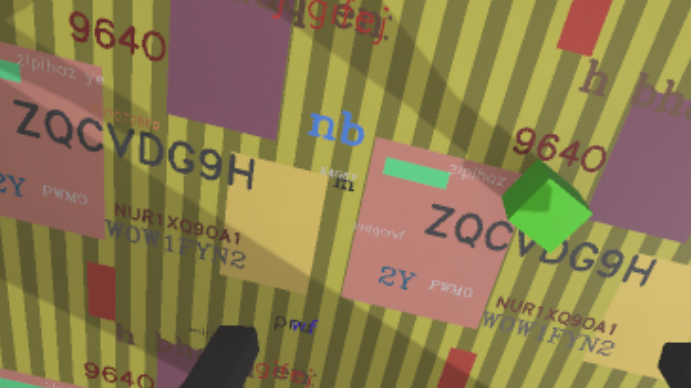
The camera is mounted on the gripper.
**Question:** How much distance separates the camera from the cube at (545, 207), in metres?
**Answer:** About 0.137 m.

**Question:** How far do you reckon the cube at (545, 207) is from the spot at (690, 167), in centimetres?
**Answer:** About 5.5 cm.

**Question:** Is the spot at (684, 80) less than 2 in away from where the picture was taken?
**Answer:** No.

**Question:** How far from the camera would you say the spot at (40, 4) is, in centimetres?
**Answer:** About 16.5 cm.

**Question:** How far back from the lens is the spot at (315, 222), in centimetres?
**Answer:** About 17.8 cm.

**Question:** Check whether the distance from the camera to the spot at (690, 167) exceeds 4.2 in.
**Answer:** Yes.

